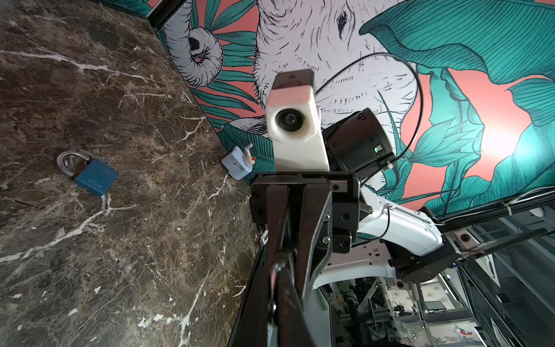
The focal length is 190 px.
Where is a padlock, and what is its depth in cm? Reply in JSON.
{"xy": [97, 177], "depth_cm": 29.6}
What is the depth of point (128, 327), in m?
0.273
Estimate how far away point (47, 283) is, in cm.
22.5
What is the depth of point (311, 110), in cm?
12.9
